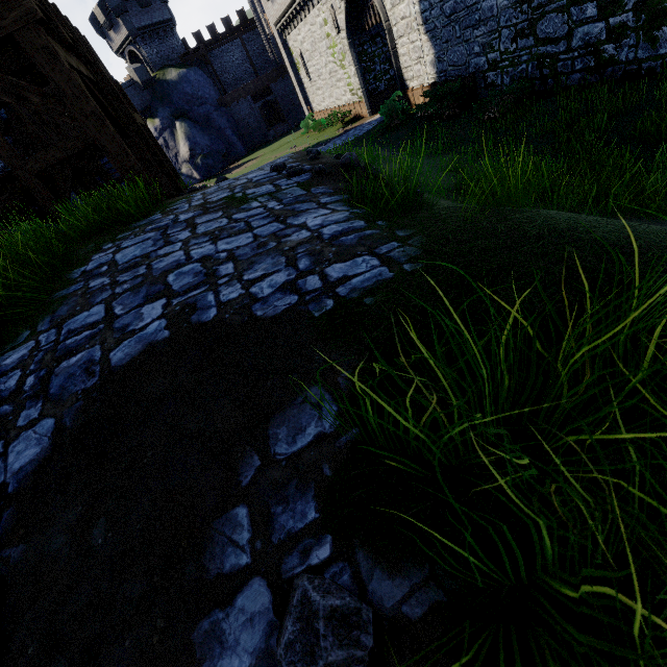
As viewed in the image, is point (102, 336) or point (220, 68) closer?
point (102, 336)

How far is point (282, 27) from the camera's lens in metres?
28.9

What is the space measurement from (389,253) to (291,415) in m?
1.28

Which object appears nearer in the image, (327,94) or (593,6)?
(593,6)

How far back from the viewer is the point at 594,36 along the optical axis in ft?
34.8

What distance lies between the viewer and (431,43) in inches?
643

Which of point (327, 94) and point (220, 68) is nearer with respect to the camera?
point (327, 94)

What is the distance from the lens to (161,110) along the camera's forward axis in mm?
36281

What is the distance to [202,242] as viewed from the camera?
3184 mm

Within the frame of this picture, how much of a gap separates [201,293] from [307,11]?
31.9 metres

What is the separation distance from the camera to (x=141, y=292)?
2.73 meters

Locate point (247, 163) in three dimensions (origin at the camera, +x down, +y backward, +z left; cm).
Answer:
(-1681, -3291, 848)

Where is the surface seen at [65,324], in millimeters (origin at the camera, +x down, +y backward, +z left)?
(-71, -2684, 2159)

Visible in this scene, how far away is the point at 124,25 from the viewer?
112 feet

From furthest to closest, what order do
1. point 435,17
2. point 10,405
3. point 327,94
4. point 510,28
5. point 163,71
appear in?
1. point 163,71
2. point 327,94
3. point 435,17
4. point 510,28
5. point 10,405

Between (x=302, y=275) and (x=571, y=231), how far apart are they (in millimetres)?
1690

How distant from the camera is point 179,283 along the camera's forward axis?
2.66 m

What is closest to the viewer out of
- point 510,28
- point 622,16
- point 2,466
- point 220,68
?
point 2,466

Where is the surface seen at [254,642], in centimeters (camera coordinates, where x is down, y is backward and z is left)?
(95, -103, 24)

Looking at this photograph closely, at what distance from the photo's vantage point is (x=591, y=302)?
147cm

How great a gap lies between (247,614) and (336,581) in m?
0.32

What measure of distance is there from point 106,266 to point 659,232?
14.7ft

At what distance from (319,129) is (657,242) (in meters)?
32.5
